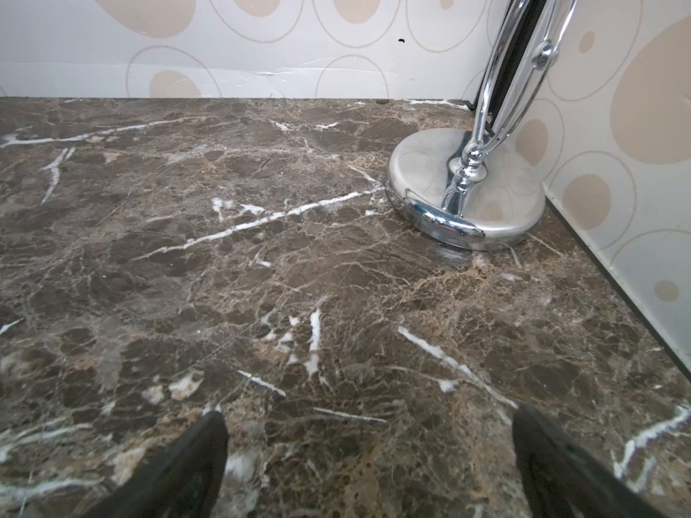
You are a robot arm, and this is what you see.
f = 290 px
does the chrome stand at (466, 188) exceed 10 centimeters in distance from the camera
Yes
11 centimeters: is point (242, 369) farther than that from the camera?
Yes
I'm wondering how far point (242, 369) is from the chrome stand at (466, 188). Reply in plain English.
It's about 21.1 centimeters.
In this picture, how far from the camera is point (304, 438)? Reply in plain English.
Roughly 14.9 centimeters.
